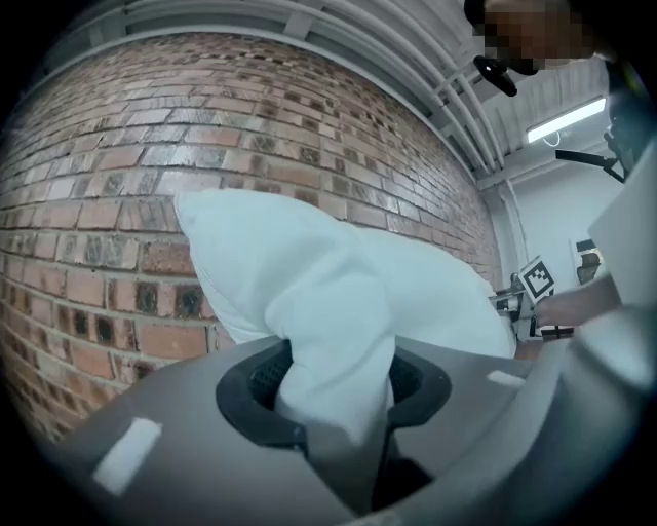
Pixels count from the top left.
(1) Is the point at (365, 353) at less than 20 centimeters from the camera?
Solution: Yes.
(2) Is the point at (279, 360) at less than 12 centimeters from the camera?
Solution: Yes.
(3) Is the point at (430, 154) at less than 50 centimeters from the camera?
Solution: No.
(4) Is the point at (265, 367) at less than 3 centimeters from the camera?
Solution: No.
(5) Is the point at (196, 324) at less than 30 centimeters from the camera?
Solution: Yes.
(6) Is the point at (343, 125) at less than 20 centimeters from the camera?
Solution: No.
